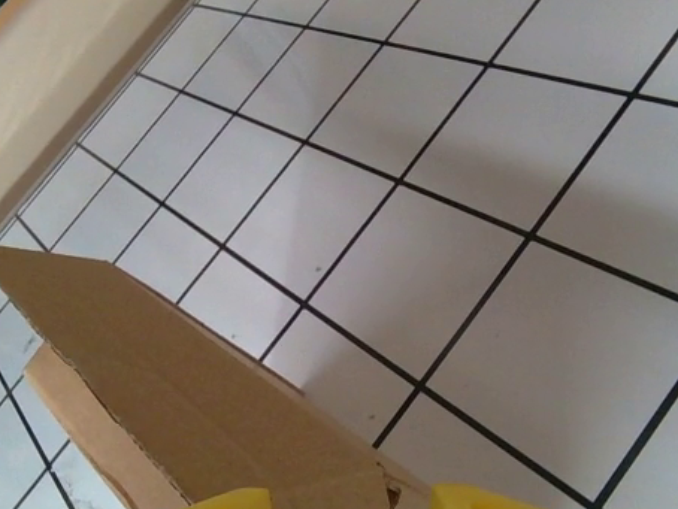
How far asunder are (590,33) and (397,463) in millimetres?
282

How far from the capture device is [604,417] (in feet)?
0.833

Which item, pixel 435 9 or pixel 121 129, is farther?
pixel 121 129

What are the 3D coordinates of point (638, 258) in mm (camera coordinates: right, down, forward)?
(144, 2, 284)

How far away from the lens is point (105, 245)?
20.25 inches

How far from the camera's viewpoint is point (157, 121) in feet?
1.898

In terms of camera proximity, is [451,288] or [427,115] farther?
[427,115]

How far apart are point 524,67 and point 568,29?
3.6cm

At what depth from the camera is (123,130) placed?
0.604 m

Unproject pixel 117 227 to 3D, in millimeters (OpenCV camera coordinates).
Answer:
(-195, -23, 519)

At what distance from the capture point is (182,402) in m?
0.148

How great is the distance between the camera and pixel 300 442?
142mm

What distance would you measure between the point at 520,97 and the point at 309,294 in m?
0.179

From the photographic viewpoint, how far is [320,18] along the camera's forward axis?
0.528 m

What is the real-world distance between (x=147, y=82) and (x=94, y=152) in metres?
0.092

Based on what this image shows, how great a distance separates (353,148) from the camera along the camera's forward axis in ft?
1.386

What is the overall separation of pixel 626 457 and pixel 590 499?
0.023 meters

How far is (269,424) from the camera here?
148 mm

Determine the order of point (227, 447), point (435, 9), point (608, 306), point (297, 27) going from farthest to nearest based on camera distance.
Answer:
1. point (297, 27)
2. point (435, 9)
3. point (608, 306)
4. point (227, 447)

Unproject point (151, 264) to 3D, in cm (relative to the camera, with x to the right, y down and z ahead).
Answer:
(-14.9, 0.9, 46.8)

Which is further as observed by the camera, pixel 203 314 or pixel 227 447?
pixel 203 314

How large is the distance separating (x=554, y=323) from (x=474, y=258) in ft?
0.197

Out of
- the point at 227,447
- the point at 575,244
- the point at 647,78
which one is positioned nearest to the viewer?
the point at 227,447
